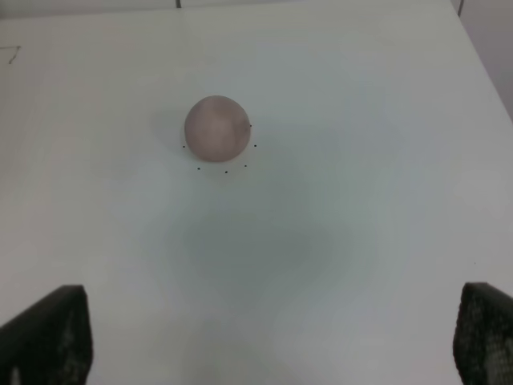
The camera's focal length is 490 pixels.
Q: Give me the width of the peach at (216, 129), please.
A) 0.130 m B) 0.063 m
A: B) 0.063 m
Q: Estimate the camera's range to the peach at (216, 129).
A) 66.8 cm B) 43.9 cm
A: B) 43.9 cm
